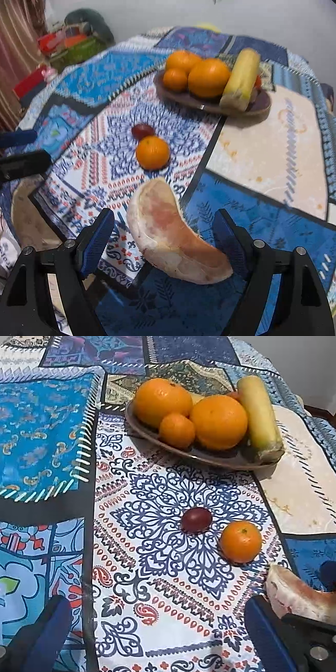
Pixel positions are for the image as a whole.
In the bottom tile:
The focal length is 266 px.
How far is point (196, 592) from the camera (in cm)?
18.7
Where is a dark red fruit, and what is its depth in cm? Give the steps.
Pixel: (195, 519)
Opposite edges: (196, 507), (196, 534)
Span in pixels = 534 - 507 = 27 px
True span ≈ 2.2 cm
Depth = focal length · true span / span in pixels = 266 · 2.2 / 27 = 21.7 cm
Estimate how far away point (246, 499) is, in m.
0.250
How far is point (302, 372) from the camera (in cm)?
147.0
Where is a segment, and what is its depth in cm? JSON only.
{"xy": [309, 601], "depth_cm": 17.0}
